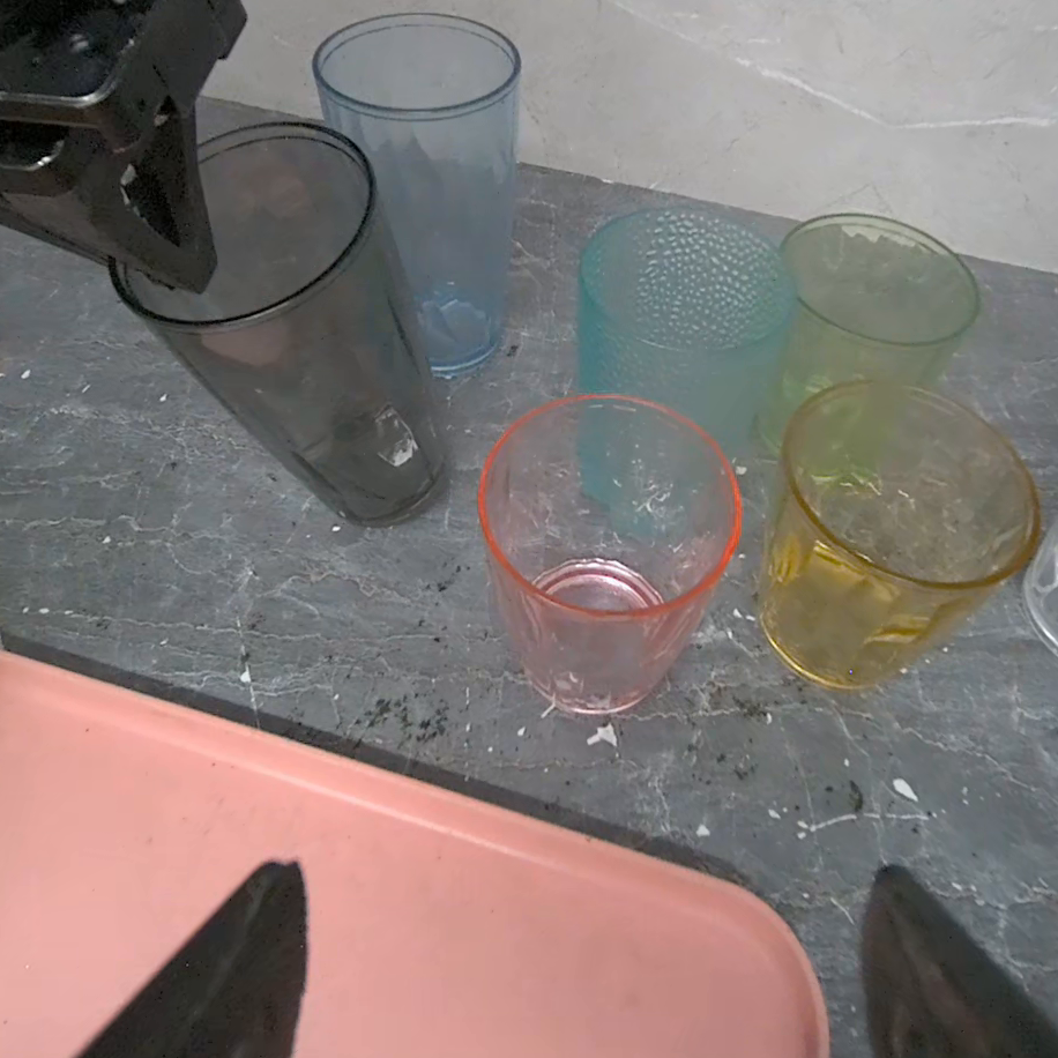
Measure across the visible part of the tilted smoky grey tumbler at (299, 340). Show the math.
Physical span ≈ 7.0 cm
Edge pixels: (229, 411), (393, 248)
Span in the image = √((393 − 229)² + (411 − 248)²) = 231 px
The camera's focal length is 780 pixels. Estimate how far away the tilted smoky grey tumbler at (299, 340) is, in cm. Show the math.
Distance from the camera = focal length × physical span / span in the image = 780 × 7.0 / 231 = 23.6 cm
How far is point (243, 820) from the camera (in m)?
0.26
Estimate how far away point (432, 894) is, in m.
0.25
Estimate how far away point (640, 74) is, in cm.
49.9
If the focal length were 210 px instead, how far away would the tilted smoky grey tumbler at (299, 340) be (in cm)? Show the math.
Distance from the camera = focal length × physical span / span in the image = 210 × 7.0 / 231 = 6.4 cm
